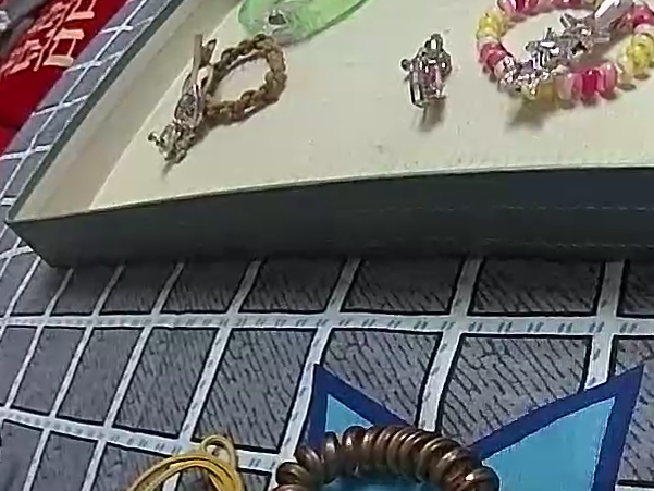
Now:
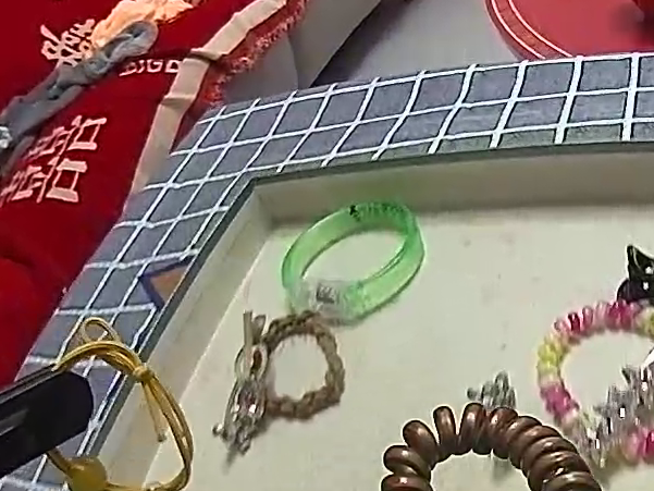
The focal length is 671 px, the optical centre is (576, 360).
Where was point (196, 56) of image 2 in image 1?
out of view
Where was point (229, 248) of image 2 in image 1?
[193, 11]
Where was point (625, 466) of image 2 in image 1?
[559, 106]
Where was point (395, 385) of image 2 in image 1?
[335, 77]
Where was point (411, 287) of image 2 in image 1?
[365, 6]
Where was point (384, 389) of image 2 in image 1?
[324, 82]
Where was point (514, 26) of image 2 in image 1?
out of view
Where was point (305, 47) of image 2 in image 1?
out of view
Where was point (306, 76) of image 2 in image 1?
out of view
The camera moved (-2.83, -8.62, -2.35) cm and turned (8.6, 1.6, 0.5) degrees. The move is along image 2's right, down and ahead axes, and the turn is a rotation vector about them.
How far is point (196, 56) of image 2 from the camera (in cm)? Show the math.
In image 1: out of view, so can't triangulate
Estimated depth ≈ 100.6 cm
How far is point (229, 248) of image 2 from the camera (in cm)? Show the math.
In image 1: (193, 11)
Lens distortion: too large to triangulate
Estimated depth ≈ 33.3 cm
